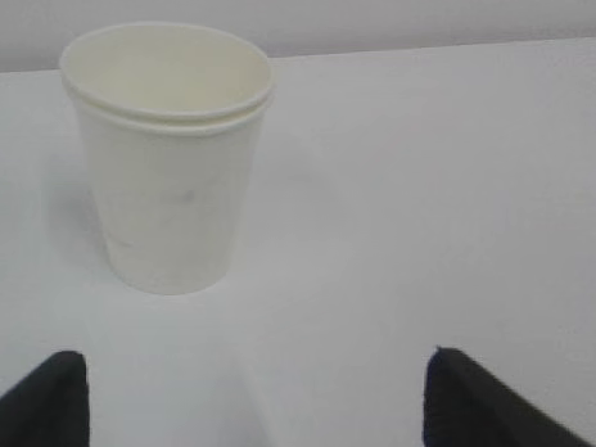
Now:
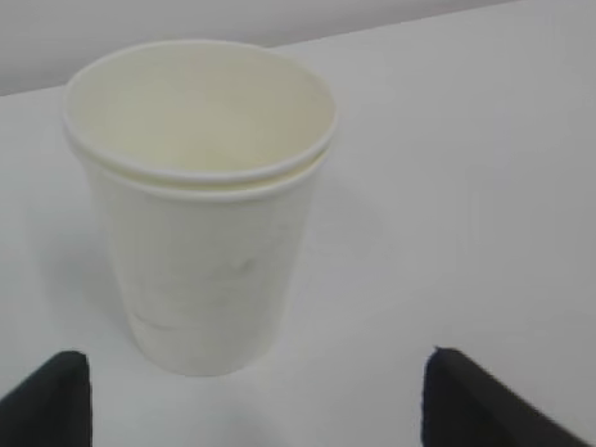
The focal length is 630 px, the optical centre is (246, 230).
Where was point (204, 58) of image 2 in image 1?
[187, 37]
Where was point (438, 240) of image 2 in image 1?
[384, 223]
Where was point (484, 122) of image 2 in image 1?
[460, 137]
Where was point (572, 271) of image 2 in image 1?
[493, 261]
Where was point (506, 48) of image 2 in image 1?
[504, 79]
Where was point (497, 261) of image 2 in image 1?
[430, 245]
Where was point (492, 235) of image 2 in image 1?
[433, 225]
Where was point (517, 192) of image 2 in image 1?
[468, 195]
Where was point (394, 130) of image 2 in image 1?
[377, 134]
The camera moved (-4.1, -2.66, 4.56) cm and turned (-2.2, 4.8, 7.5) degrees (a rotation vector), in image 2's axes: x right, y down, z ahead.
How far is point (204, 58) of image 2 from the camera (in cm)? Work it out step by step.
In image 1: (187, 37)
Lens distortion: small
With the camera's turn undone = (187, 37) rotated by (2.2, -4.8, -7.5) degrees = (105, 21)
Disparity in x = 105 − 204 = -99 px
Pixels from centre = 105 − 246 = -141 px
Depth = (focal length × move right − pixels from centre × move ahead) / disparity = (630 × (-4.1) − (-141) × 4.56) / (-99) = (-2583 − (-642.96)) / (-99) = -1940.04 / (-99) = 19.6 cm
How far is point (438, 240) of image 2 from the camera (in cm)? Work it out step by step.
In image 1: (384, 223)
Lens distortion: small
With the camera's turn undone = (384, 223) rotated by (2.2, -4.8, -7.5) degrees = (326, 185)
Disparity in x = 326 − 438 = -112 px
Pixels from centre = 326 − 246 = 80 px
Depth = (focal length × move right − pixels from centre × move ahead) / disparity = (630 × (-4.1) − 80 × 4.56) / (-112) = (-2583 − 364.8) / (-112) = -2947.8 / (-112) = 26.3 cm
